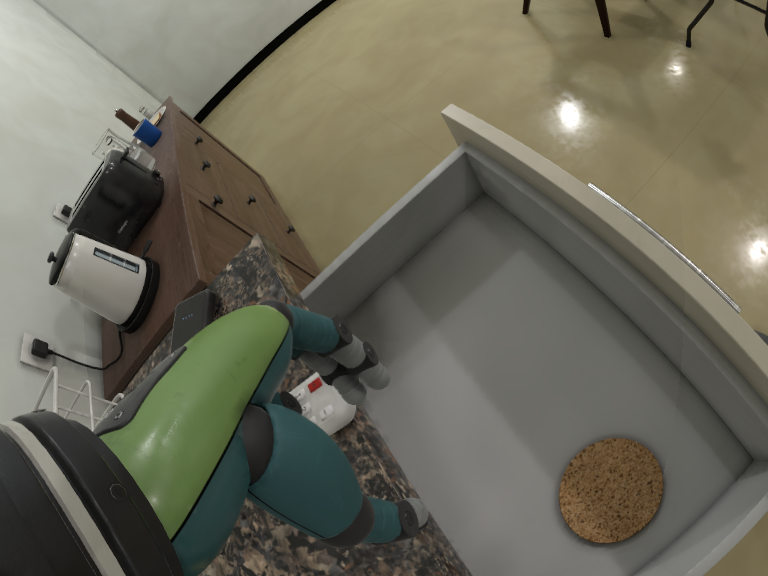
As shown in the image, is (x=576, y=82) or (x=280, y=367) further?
(x=576, y=82)

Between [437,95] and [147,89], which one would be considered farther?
[147,89]

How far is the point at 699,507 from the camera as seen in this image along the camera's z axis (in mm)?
219

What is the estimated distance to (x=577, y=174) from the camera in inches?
47.94

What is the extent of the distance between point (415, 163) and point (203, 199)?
0.950m

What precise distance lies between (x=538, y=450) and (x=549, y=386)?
63 mm

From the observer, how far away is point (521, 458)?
323 mm

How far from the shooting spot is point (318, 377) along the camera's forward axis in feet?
0.895

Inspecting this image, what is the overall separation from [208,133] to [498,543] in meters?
1.949

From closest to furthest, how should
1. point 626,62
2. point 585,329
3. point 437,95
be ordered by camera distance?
point 585,329 → point 626,62 → point 437,95

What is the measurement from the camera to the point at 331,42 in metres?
2.594

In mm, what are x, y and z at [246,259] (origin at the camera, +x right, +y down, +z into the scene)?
(-151, -31, 401)

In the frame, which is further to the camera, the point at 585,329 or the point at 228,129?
the point at 228,129

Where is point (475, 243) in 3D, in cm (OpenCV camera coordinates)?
(10.7, -5.2, 43.8)

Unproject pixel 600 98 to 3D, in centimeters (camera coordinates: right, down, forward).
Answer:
(89.7, -78.5, 127.6)

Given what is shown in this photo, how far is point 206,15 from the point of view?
258.5cm

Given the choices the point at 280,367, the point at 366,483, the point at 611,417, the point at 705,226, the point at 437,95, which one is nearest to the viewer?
the point at 280,367

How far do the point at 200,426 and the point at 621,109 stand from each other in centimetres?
168.3

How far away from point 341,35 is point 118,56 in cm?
203.7

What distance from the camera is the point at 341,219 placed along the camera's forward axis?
66.61 inches

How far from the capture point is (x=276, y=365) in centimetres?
11.2

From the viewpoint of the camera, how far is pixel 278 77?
276.9cm

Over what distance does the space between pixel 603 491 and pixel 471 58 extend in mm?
2034
